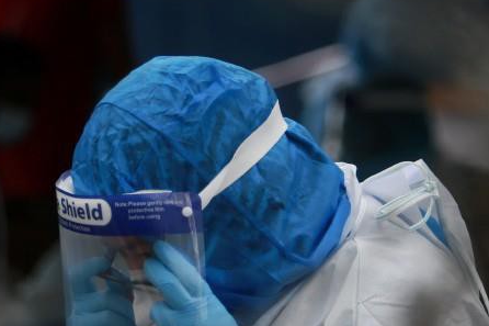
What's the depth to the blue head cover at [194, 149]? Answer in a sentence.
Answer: The blue head cover at [194, 149] sits about 2.0 meters away.
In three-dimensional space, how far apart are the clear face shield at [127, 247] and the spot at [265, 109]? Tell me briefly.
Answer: ~0.2 meters
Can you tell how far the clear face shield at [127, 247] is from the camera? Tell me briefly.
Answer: Roughly 2.1 meters.
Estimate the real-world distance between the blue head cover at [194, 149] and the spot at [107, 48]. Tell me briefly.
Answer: Straight line: 0.5 meters.
